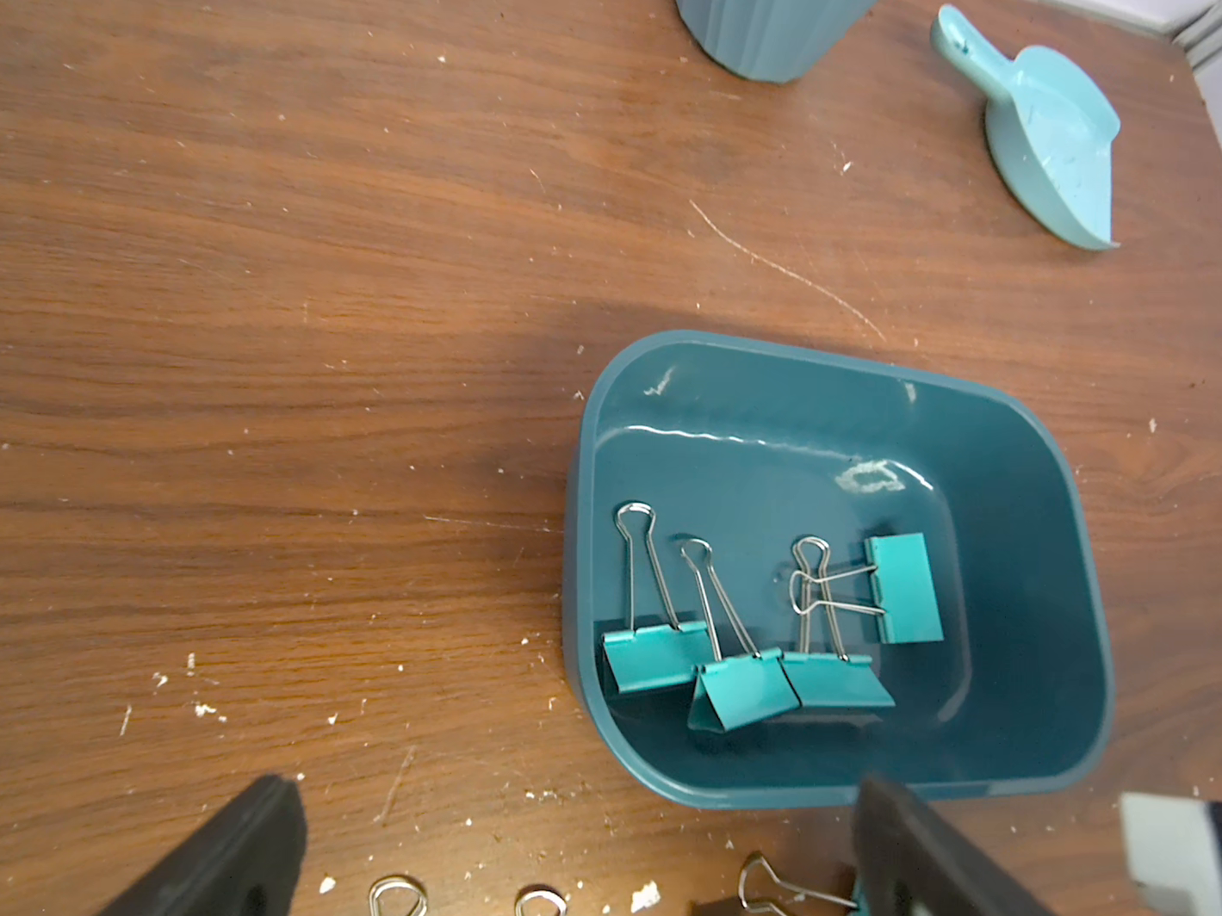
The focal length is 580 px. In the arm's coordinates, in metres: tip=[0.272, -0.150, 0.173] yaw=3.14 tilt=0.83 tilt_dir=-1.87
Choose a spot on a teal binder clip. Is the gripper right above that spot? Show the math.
Teal binder clip: at (652, 655)
Going straight down, the gripper lands at: (453, 705)
Gap right in the image ≈ 0.083 m
Gap up in the image ≈ 0.018 m
Image right, in the arm's axes = (cos(yaw), sin(yaw)) = (cos(3.14), sin(3.14)) = (-1.000, 0.002)
Image up, in the arm's axes = (-sin(yaw), cos(yaw)) = (-0.002, -1.000)
Move = gap right × image right + gap up × image up = 0.083 × (-1.000, 0.002) + 0.018 × (-0.002, -1.000) = (-0.083, -0.018) m
Goal = tip + move = (0.272, -0.150) + (-0.083, -0.018) = (0.189, -0.168) m
Distance to move = √((-0.083)² + (-0.018)²) = 0.085 m
Lined up (within 0.02 m)? 0.085 ≥ 0.02, so no
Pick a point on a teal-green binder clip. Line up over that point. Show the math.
Teal-green binder clip: at (836, 680)
Going straight down, the gripper lands at: (453, 705)
Gap right in the image ≈ 0.176 m
Gap up in the image ≈ 0.007 m
Image right, in the arm's axes = (cos(yaw), sin(yaw)) = (cos(3.14), sin(3.14)) = (-1.000, 0.002)
Image up, in the arm's axes = (-sin(yaw), cos(yaw)) = (-0.002, -1.000)
Move = gap right × image right + gap up × image up = 0.176 × (-1.000, 0.002) + 0.007 × (-0.002, -1.000) = (-0.176, -0.007) m
Goal = tip + move = (0.272, -0.150) + (-0.176, -0.007) = (0.096, -0.157) m
Distance to move = √((-0.176)² + (-0.007)²) = 0.176 m
Lined up already (within 0.02 m)? 0.176 ≥ 0.02, so no
